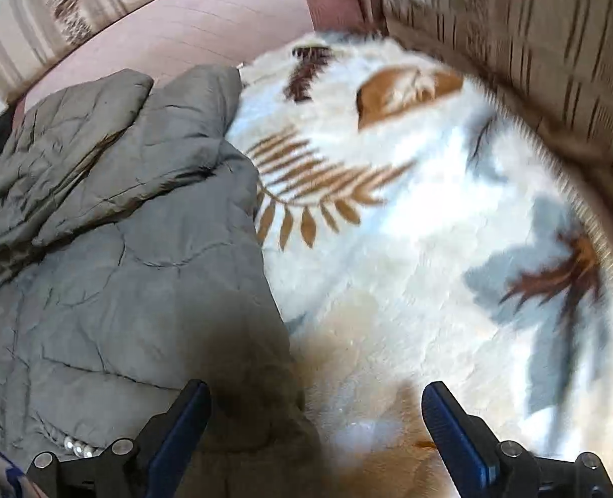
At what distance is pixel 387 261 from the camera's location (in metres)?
0.188

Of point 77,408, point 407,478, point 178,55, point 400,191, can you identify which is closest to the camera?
point 407,478

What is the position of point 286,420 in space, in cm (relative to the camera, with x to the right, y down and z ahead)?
(-0.9, 7.5, 12.2)

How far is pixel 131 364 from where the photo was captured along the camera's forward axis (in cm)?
14.7

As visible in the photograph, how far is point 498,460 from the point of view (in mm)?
54

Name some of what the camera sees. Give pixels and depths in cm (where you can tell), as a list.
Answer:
- grey quilted padded jacket (110, 274): 20.1 cm
- pink headboard (201, 27)

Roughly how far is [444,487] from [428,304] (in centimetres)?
10.1

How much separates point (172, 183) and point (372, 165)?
163 millimetres

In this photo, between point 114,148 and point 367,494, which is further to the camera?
point 114,148

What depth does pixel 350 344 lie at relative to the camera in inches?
6.33

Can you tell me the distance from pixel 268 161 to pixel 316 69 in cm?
19.7

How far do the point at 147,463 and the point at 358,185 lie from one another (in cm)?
22.5

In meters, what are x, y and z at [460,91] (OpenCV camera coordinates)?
(0.173, -0.192, 0.296)

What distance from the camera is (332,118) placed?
29.9cm

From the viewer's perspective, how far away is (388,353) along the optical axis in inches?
6.02

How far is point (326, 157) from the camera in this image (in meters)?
0.267

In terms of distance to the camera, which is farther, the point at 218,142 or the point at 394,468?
the point at 218,142

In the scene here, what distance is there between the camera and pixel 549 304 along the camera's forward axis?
0.144m
